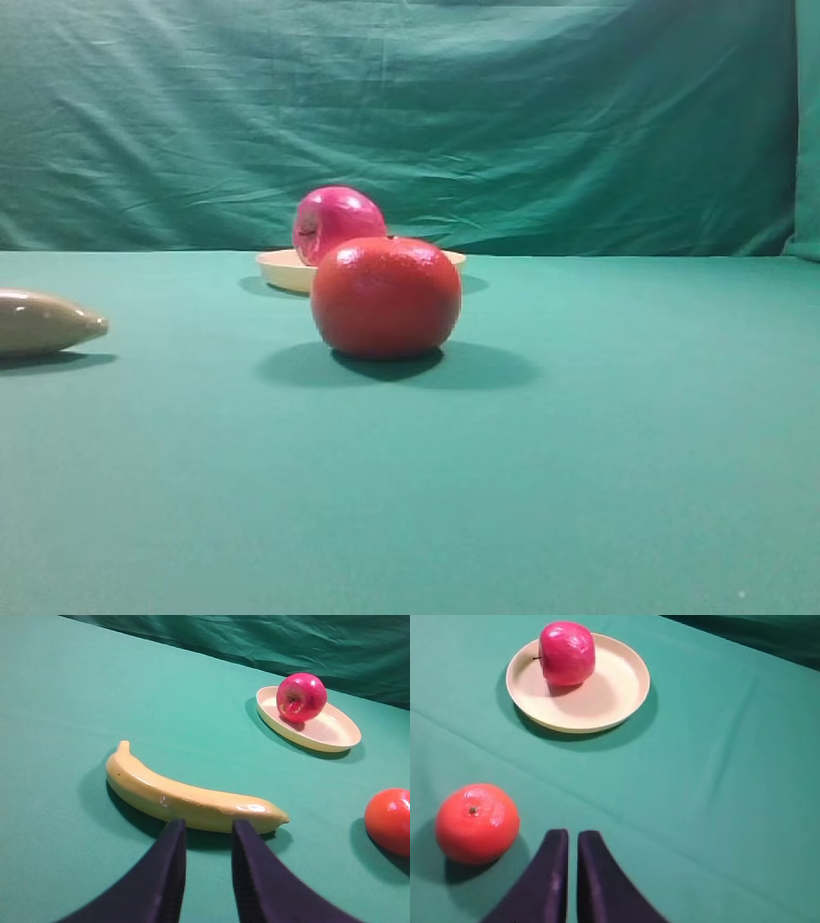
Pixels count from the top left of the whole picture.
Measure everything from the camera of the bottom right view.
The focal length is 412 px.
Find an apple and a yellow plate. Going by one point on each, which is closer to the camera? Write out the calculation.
Apple: at (566, 652), depth ≈ 48.3 cm
Yellow plate: at (621, 692), depth ≈ 54.1 cm
Comparison: 48.3 < 54.1
Closer: apple
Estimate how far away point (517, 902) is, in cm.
8.0
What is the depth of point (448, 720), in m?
0.514
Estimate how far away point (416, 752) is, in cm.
48.1
